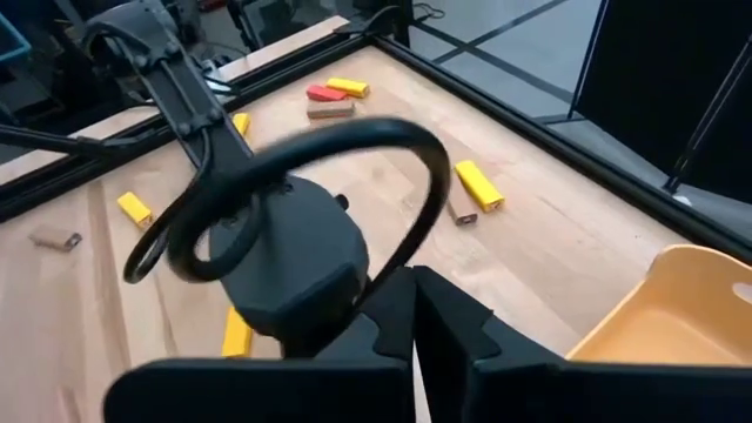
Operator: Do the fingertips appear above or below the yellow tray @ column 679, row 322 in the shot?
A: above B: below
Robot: A
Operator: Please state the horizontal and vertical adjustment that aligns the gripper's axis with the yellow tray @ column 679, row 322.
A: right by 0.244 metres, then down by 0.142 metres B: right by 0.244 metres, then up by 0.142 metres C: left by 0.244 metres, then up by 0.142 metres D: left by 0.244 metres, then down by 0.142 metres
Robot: A
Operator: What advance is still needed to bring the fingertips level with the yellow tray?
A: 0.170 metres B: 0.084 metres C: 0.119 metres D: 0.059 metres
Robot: A
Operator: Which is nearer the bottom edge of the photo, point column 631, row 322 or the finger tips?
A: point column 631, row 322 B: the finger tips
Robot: A
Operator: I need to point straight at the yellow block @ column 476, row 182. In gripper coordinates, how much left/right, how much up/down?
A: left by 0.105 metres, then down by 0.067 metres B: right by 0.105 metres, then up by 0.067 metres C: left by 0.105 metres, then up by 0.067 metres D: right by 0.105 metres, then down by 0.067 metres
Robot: D
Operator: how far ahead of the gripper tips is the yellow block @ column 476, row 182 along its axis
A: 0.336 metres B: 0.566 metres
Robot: A
